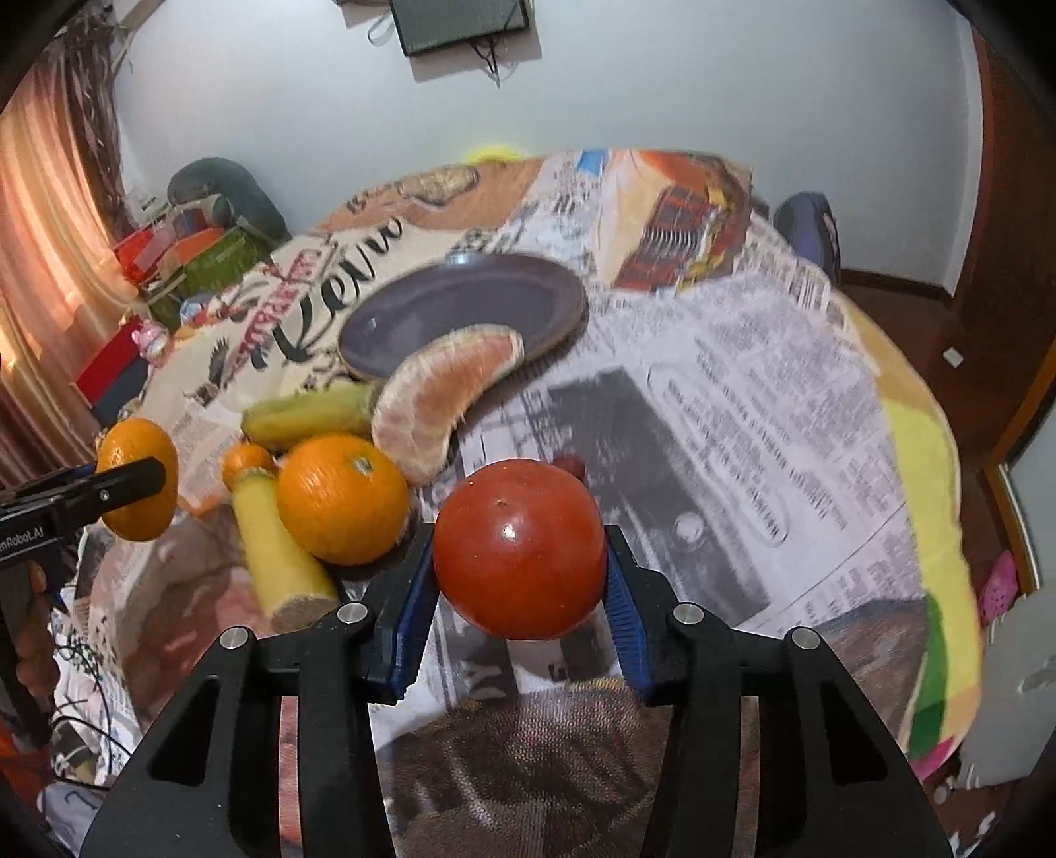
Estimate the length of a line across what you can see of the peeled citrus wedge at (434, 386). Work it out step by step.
True size ≈ 4.5 cm
Edge pixels: (402, 362), (467, 410)
Size in pixels = √((467 - 402)² + (410 - 362)²) = 81 px
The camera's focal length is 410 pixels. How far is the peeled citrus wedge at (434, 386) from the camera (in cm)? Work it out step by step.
Distance = focal length · true size / size in pixels = 410 · 4.5 / 81 = 22.8 cm
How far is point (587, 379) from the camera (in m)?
0.248
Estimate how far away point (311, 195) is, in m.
1.235
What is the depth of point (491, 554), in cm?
8.9
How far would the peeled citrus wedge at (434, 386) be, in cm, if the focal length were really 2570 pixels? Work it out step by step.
Distance = focal length · true size / size in pixels = 2570 · 4.5 / 81 = 142.8 cm
